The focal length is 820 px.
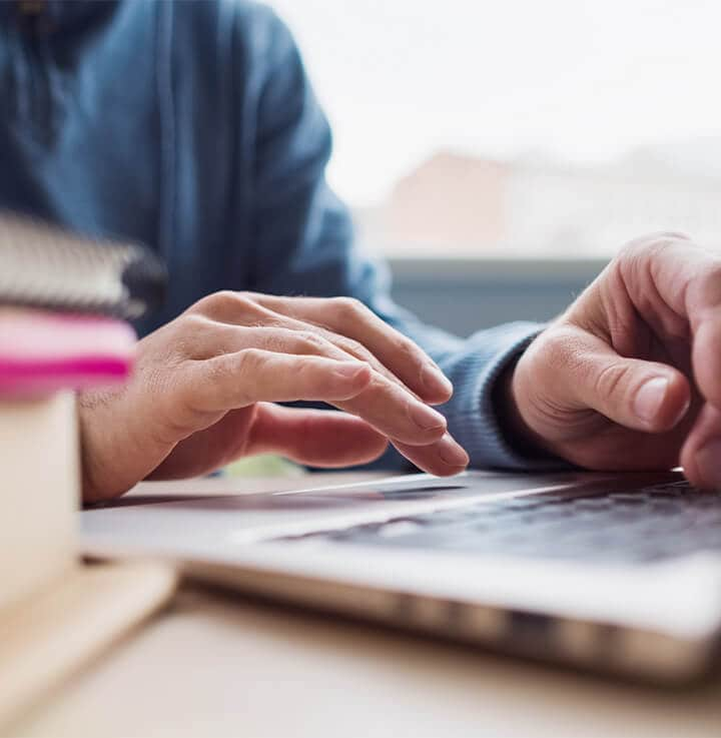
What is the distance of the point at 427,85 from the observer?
1.30 metres

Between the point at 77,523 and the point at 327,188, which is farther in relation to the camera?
the point at 327,188

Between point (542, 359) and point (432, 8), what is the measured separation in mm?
965

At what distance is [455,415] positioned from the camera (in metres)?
0.60

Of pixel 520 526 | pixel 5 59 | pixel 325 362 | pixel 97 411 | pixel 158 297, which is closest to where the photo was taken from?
pixel 158 297

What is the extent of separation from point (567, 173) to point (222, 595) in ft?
4.18

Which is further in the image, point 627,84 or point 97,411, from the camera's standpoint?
point 627,84

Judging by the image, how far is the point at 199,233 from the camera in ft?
2.85

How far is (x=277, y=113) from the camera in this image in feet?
3.08

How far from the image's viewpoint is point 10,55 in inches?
27.0

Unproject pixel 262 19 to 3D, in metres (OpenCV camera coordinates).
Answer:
(-0.12, -0.41, 0.97)

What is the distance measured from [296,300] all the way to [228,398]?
141 mm

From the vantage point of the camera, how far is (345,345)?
460mm

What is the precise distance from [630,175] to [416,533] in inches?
49.0

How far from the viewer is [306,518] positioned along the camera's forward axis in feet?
0.96

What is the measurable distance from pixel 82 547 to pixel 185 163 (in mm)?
677

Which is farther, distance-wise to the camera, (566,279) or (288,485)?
(566,279)

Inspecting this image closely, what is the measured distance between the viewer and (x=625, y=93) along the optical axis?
1.29 m

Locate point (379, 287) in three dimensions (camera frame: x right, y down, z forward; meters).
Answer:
(0.02, -0.09, 0.90)

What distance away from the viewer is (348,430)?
0.54 m

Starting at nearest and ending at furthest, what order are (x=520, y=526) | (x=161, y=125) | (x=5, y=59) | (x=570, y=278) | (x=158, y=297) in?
(x=158, y=297)
(x=520, y=526)
(x=5, y=59)
(x=161, y=125)
(x=570, y=278)

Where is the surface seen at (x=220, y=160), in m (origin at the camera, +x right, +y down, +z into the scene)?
(-0.15, -0.23, 0.88)

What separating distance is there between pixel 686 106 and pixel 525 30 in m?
0.28
